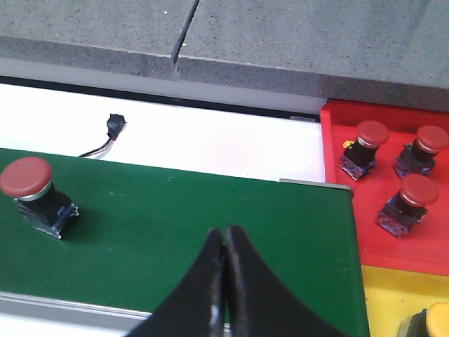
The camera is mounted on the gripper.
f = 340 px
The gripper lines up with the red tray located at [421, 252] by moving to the right.
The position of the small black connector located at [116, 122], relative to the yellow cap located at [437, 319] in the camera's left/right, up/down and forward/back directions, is 0.323 m to the left, 0.182 m up and 0.212 m forward.
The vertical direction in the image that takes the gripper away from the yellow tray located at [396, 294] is up.
